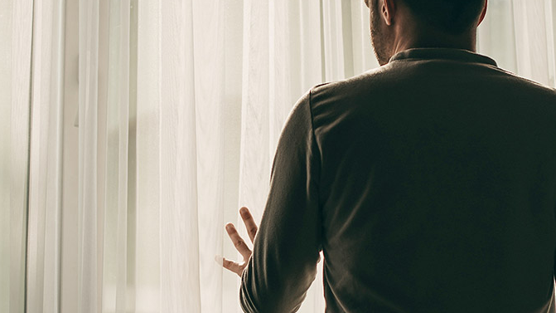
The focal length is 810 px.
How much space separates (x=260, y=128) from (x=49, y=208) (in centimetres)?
49

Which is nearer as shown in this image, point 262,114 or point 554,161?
point 554,161

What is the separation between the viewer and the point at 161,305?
67.6 inches

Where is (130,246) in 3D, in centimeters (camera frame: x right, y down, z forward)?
(-32, 20, 177)

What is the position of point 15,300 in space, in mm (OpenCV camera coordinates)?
(-553, 302, 1708)

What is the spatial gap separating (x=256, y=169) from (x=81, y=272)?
0.44 metres

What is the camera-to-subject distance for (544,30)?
1928 millimetres

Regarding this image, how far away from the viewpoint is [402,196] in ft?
2.98

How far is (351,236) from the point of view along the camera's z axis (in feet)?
3.04

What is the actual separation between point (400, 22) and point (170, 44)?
877 millimetres

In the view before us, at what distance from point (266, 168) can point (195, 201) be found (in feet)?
0.56

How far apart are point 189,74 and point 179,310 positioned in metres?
0.52

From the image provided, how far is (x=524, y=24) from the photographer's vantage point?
6.33 ft

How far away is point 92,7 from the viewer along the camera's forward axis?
1816mm

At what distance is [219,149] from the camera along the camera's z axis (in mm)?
1798

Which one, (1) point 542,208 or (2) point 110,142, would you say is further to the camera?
(2) point 110,142

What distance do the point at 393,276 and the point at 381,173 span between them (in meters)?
0.12

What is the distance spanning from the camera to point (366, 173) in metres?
0.93

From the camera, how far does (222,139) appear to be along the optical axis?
5.96ft

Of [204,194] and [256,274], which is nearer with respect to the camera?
[256,274]

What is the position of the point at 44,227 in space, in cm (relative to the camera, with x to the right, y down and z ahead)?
(-50, 15, 175)
